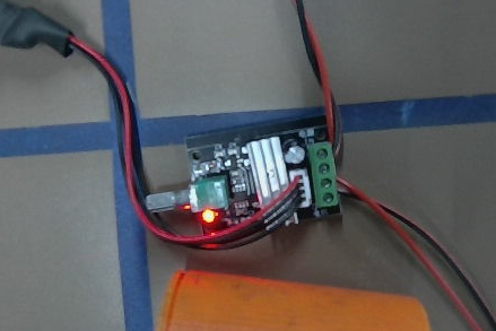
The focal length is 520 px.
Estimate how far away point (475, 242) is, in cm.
19.3
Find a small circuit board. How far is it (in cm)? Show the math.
Position in the image: (244, 166)
Endpoints: (191, 184), (334, 166)
Span in the image = sqrt((334 - 191)**2 + (184 - 166)**2) = 144 px
Actual span ~ 4.9 cm
Distance from the camera = focal length * actual span / span in the image = 520 * 4.9 / 144 = 17.7 cm
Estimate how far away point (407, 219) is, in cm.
19.0
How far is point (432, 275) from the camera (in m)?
0.194
